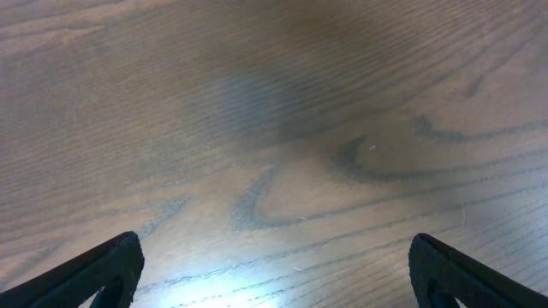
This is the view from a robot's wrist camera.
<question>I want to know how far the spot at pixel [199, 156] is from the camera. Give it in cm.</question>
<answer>23.8</answer>
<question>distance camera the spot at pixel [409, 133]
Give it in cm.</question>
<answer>23.6</answer>
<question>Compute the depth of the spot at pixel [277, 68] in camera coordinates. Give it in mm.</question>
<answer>248</answer>
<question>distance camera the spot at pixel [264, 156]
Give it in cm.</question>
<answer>23.7</answer>
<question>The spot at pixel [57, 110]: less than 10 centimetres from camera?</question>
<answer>No.</answer>
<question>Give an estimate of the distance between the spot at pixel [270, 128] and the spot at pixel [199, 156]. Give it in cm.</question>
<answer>6.6</answer>
